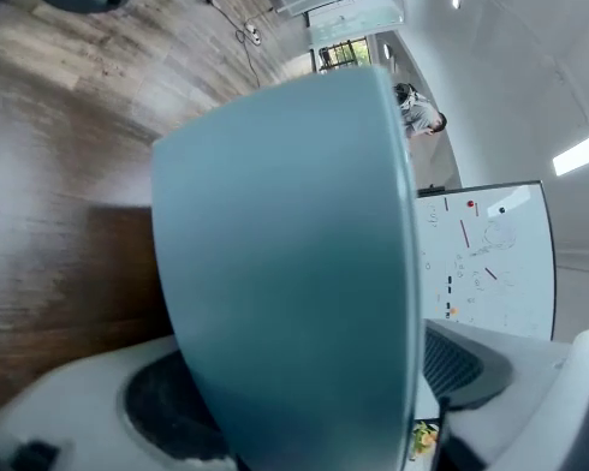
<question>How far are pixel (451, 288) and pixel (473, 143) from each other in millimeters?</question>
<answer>I'd say 3182 mm.</answer>
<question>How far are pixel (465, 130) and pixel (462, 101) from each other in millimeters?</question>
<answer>I'd say 668 mm.</answer>
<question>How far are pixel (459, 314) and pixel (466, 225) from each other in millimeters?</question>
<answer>I'd say 420 mm.</answer>
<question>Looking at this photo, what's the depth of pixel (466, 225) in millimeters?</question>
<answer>About 610 mm.</answer>
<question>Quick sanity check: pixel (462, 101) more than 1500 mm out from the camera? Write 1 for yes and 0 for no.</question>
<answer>1</answer>
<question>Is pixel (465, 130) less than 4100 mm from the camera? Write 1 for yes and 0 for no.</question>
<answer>1</answer>
